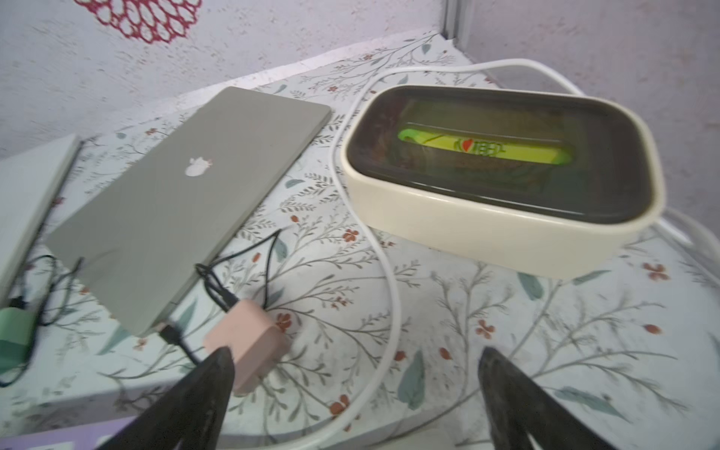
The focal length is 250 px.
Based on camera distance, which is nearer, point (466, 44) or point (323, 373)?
point (323, 373)

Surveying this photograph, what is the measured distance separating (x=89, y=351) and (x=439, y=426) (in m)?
0.291

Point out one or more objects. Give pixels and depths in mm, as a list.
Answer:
- grey laptop (175,195): 291 mm

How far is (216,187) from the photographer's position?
28.7 cm

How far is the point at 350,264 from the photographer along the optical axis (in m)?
0.222

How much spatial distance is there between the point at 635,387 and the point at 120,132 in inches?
26.12

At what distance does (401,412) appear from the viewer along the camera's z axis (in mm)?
160

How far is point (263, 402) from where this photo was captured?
176 mm

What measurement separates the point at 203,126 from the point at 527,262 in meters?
0.417

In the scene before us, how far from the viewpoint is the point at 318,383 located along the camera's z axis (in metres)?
0.177

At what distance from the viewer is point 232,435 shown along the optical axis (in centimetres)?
16.8

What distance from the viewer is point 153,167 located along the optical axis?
1.073 feet

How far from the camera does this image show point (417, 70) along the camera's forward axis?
378mm

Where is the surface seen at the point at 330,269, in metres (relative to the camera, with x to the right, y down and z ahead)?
(-0.023, 0.040, 0.223)

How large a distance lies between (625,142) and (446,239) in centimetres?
12.2

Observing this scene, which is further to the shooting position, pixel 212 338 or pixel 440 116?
pixel 440 116

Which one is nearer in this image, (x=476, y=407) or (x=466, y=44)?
(x=476, y=407)

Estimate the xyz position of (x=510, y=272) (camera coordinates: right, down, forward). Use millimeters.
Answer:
(120, 37, 195)
